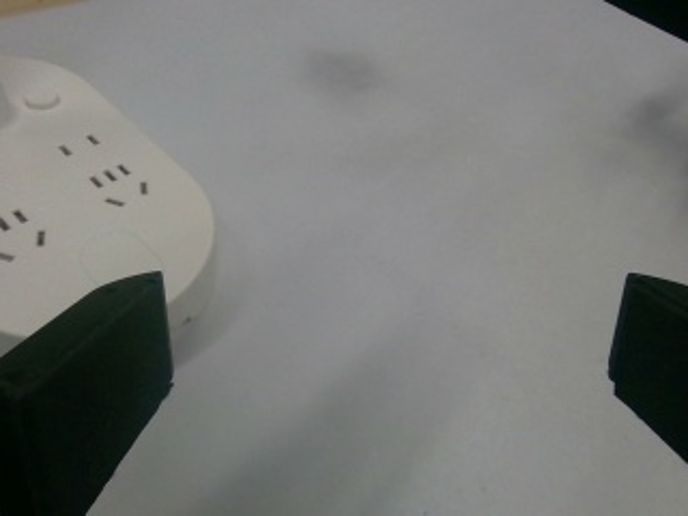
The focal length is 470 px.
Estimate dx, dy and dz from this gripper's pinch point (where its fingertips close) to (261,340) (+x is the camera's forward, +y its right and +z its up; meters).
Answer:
(0.089, -0.046, -0.028)

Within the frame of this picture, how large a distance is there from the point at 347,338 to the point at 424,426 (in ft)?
0.164

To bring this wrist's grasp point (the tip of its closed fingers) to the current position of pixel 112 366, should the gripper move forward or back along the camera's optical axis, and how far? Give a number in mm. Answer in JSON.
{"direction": "back", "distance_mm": 42}

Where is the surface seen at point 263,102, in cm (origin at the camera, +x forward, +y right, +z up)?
(30.1, -5.2, 10.0)

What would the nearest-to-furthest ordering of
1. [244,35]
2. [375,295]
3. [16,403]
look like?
1. [16,403]
2. [375,295]
3. [244,35]

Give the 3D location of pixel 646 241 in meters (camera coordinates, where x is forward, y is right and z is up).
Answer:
(0.296, 0.193, 0.010)

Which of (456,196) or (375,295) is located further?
(456,196)

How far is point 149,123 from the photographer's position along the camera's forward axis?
0.881ft

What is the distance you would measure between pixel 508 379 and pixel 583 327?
6.0 centimetres

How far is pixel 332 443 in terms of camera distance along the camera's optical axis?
18.3 centimetres

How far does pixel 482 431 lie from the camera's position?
0.651 feet

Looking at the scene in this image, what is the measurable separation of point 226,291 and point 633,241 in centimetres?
25.1

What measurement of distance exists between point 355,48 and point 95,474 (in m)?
0.355

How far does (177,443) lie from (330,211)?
137 millimetres

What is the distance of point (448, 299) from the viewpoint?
236 mm

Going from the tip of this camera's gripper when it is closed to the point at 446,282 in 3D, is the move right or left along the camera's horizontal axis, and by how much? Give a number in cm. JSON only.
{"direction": "right", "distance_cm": 4.3}

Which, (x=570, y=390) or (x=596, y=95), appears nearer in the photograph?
(x=570, y=390)

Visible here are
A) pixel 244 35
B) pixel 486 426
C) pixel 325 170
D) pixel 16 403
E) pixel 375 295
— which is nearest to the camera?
pixel 16 403

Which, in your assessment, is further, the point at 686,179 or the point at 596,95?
the point at 596,95

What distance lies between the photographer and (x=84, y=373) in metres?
0.065

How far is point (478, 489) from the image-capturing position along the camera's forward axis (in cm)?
18.4

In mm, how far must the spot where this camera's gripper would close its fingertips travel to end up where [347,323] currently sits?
106

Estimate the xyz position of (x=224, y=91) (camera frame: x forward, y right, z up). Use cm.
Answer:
(30.0, -7.7, 10.7)

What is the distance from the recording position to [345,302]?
0.223 m

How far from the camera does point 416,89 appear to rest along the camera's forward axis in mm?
345

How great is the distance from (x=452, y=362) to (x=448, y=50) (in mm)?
284

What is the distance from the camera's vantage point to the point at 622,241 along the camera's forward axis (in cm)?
29.1
